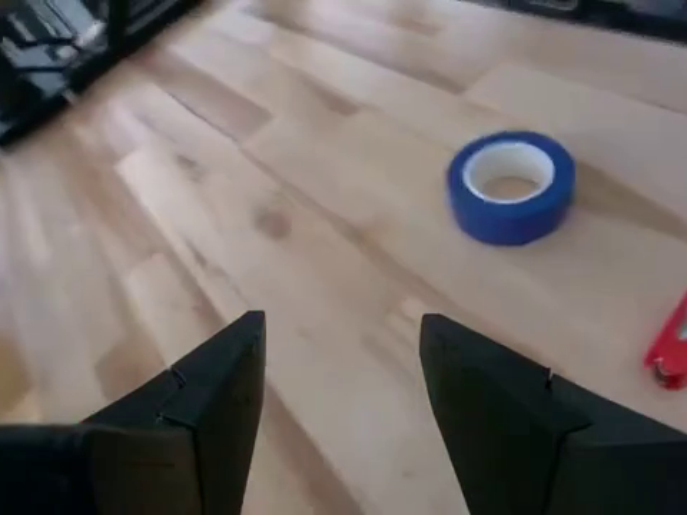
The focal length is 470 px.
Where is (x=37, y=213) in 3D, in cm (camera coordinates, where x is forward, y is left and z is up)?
(42.2, 29.6, 4.2)

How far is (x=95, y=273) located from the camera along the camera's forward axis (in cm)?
34.5

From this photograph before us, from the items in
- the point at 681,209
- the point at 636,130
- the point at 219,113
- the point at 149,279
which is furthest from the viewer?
the point at 219,113

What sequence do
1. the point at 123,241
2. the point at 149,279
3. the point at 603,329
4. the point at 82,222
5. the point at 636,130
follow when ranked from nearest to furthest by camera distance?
the point at 603,329, the point at 636,130, the point at 149,279, the point at 123,241, the point at 82,222

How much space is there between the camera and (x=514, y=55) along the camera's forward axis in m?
0.349

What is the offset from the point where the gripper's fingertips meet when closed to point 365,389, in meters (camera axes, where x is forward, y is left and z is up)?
(0.123, -0.010, -0.046)

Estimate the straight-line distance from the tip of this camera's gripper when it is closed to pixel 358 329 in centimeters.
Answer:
14.6

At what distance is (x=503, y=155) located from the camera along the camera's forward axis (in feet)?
0.893

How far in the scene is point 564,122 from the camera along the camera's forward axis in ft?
0.979

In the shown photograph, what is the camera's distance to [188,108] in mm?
452

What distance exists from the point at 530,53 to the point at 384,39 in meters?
0.130

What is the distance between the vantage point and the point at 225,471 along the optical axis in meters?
0.076

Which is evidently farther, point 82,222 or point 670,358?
point 82,222

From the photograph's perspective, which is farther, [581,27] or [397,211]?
[581,27]

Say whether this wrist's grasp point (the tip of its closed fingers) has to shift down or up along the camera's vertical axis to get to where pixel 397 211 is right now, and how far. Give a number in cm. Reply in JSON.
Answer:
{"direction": "up", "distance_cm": 4.9}

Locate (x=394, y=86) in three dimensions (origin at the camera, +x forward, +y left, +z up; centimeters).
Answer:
(37.0, -3.9, 13.5)

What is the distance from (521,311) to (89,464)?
22.7 cm

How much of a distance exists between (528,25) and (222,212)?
0.272m

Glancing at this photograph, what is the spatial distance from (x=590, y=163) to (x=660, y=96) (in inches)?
2.53

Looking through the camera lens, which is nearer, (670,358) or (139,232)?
(670,358)

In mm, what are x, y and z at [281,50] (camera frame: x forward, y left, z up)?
(463, 64, 208)

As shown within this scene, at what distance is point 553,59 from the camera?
334 millimetres

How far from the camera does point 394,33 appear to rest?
1.368 feet

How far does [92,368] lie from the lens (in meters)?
0.290

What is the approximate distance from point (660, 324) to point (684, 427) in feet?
0.146

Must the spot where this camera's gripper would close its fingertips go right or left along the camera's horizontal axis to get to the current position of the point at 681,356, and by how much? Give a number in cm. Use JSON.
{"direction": "right", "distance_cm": 13.0}

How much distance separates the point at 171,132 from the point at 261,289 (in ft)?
0.767
